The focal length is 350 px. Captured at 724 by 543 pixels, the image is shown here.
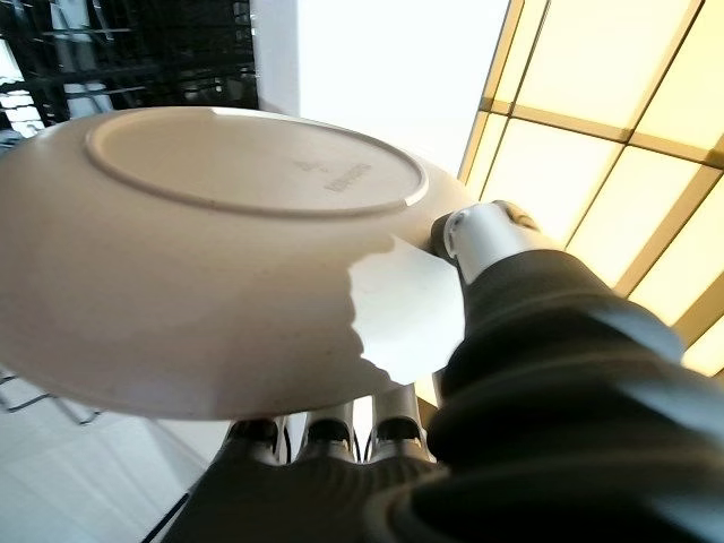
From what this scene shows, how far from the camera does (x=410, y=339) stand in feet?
0.339
